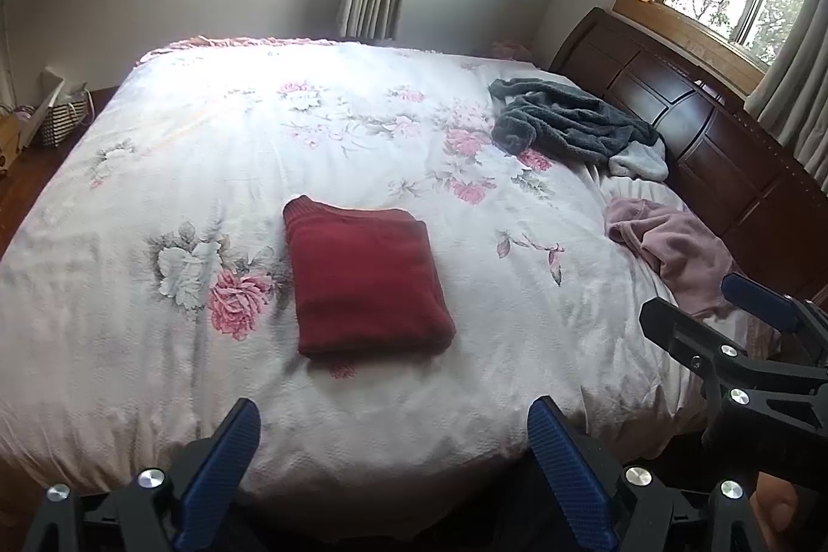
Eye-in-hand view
Tell me if the dark red knitted garment would slide into a 340mm opening without touching the sides.
Yes.
Estimate how far from the lens the printed pink rose at [237, 300] is.
527mm or so.
